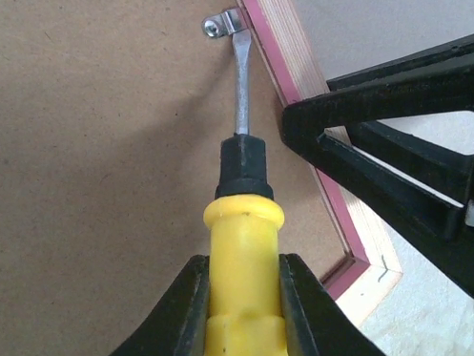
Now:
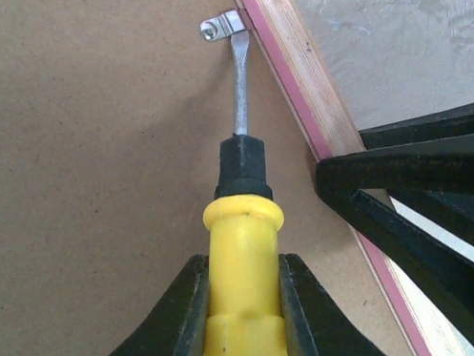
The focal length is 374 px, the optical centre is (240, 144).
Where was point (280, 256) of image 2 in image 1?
on the gripper
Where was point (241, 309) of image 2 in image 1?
on the gripper
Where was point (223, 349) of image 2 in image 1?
on the gripper
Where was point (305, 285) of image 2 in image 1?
on the gripper
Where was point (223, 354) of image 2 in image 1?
on the gripper
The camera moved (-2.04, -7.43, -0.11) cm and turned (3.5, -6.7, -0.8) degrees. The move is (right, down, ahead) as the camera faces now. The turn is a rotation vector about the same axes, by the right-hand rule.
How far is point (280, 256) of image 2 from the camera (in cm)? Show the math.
Same point in image 1: it moves with the camera, so can't triangulate
Depth by eye ≈ 8.6 cm
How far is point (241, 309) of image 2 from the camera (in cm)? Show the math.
Same point in image 1: it moves with the camera, so can't triangulate
Depth by eye ≈ 7.1 cm
